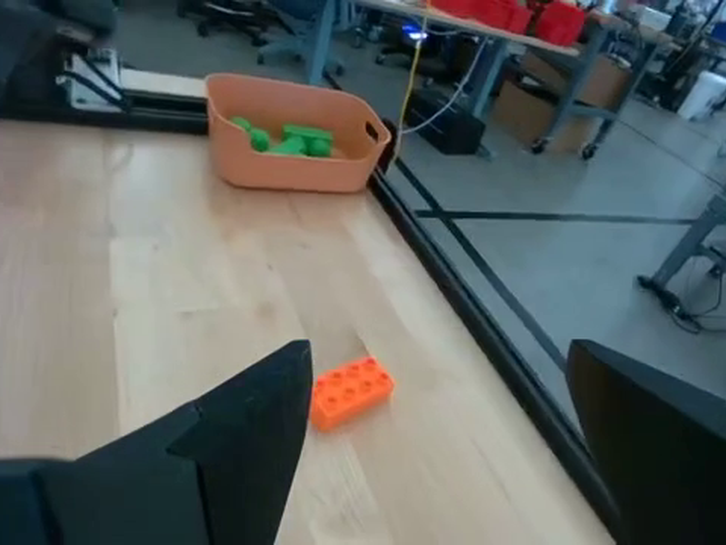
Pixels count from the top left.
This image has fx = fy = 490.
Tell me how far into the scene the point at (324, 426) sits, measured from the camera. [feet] 1.1 ft
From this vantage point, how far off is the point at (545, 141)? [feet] 10.9 ft
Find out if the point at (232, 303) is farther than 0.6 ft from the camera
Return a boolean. true
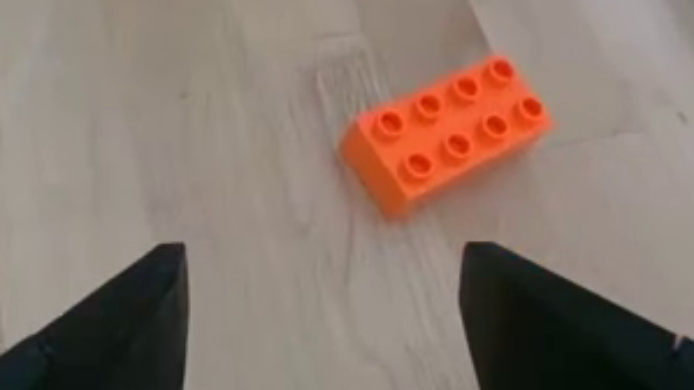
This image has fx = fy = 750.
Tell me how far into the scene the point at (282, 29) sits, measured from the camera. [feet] 0.9 ft
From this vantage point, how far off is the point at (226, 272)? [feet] 0.7 ft
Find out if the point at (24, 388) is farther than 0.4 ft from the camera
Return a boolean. false
